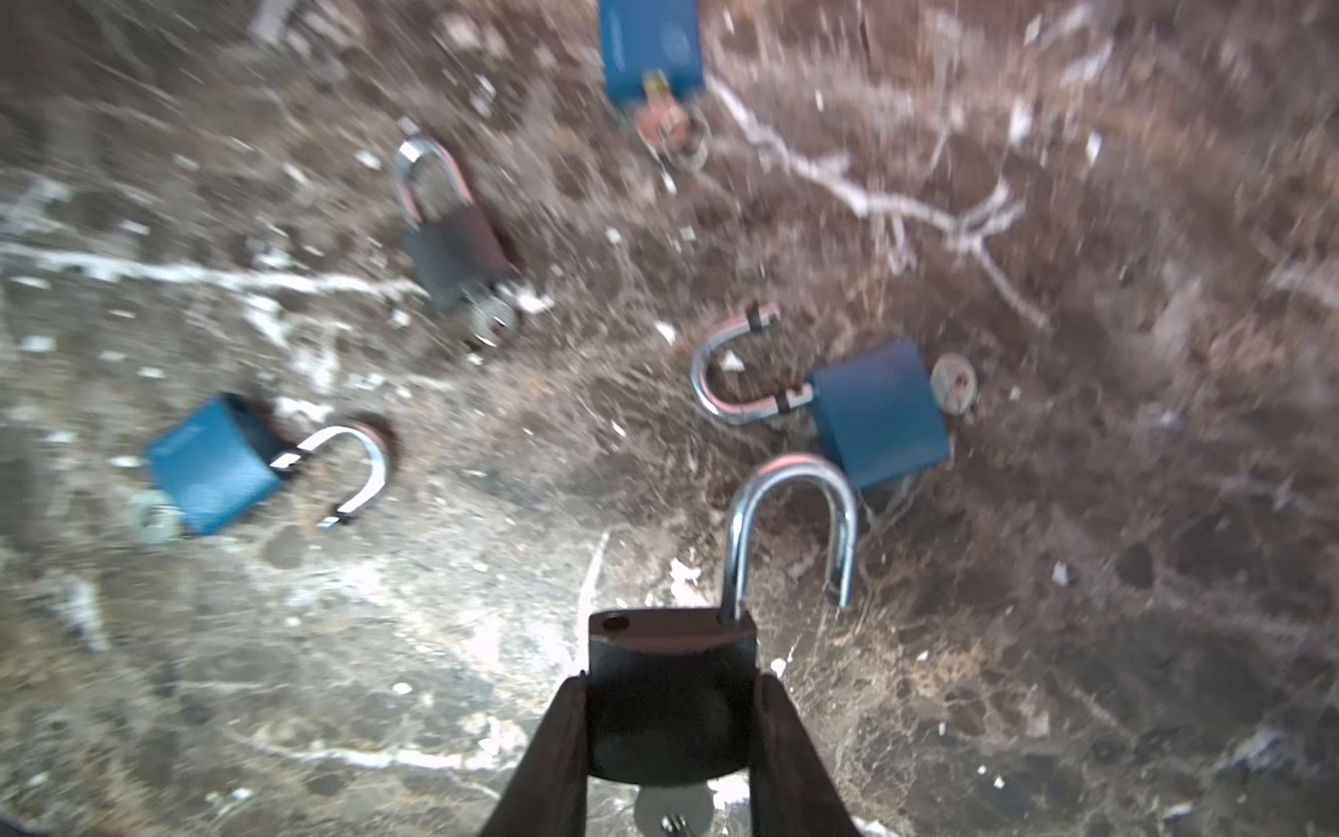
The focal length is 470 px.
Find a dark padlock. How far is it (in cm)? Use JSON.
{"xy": [462, 266], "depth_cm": 17.1}
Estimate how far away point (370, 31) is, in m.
0.18
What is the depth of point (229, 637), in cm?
18.1
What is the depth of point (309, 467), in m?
0.18
